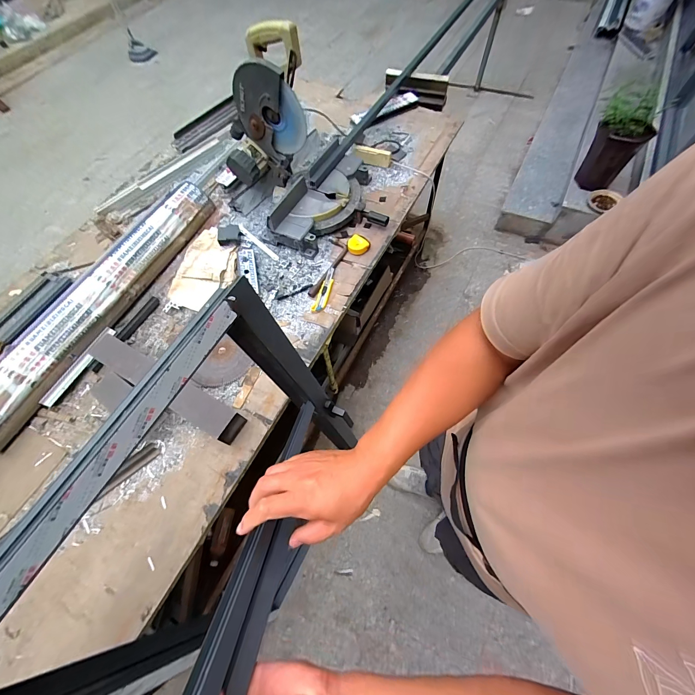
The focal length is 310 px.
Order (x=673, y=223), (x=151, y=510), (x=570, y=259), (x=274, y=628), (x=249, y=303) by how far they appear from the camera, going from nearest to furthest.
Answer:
(x=673, y=223) → (x=570, y=259) → (x=249, y=303) → (x=151, y=510) → (x=274, y=628)

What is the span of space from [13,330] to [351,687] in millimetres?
1405

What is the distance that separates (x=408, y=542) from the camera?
1300 mm

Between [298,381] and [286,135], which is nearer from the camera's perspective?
[298,381]

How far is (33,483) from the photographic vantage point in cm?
83.8

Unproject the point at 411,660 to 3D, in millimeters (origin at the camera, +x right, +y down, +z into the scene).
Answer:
(232, 1143, 1140)

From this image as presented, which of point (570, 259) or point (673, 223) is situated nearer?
point (673, 223)

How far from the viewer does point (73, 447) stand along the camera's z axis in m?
0.89

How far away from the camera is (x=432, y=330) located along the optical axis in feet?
5.83

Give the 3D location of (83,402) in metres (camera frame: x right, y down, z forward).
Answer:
(-0.802, 0.167, 0.949)

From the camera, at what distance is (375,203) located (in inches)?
48.84

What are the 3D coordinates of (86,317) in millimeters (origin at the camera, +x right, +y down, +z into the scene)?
(-812, -94, 972)

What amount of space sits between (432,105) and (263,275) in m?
1.39

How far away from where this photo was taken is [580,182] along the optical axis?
6.286 feet

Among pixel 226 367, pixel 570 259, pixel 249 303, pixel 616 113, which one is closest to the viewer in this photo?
pixel 570 259

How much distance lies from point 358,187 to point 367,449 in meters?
1.12

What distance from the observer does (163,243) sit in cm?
112.6

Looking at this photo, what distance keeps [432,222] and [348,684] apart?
2.24m

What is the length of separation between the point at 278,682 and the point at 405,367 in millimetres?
1448

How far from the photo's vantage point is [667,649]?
7.41 inches

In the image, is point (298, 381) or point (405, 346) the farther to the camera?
point (405, 346)

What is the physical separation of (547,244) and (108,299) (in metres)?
2.40

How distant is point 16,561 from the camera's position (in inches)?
14.32
